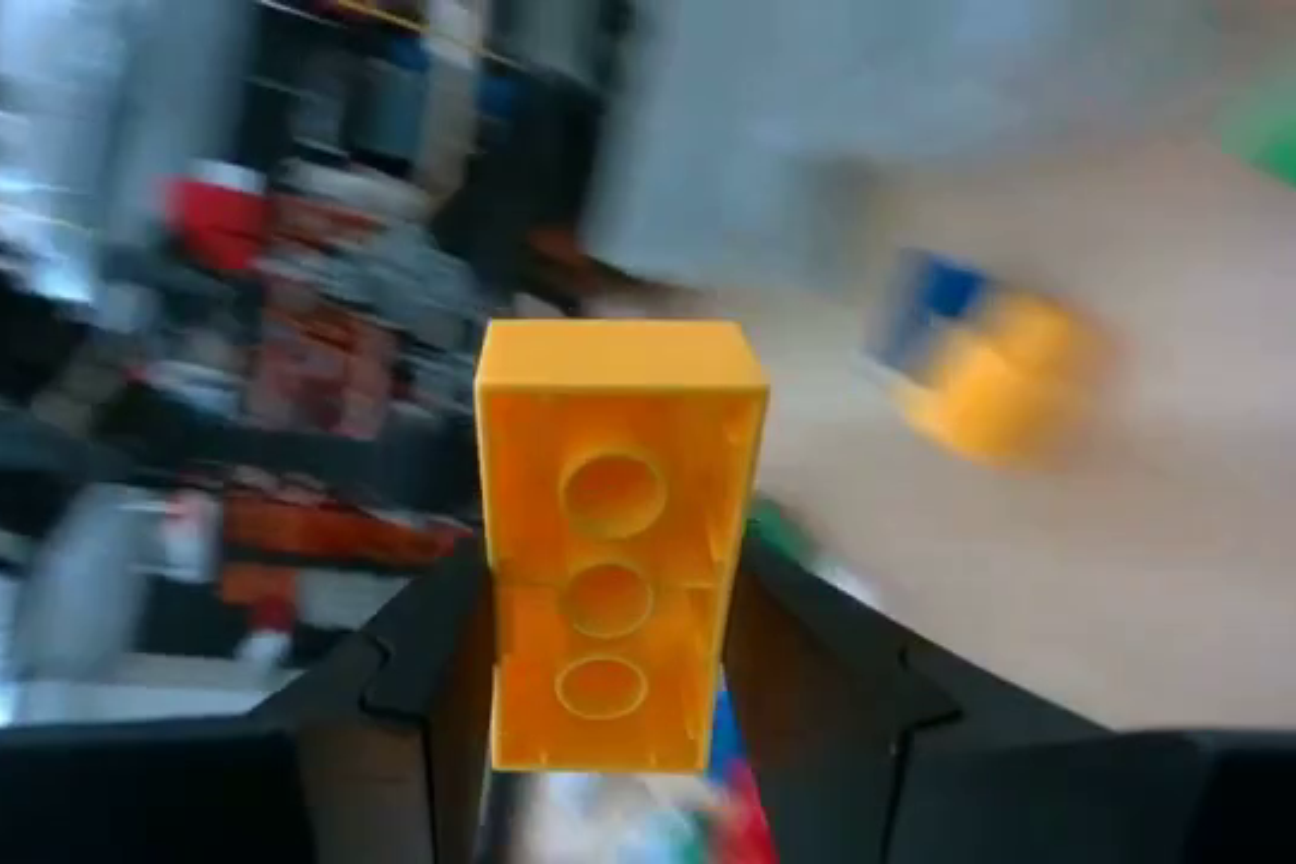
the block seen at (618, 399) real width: 3 centimetres
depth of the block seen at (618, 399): 9 centimetres
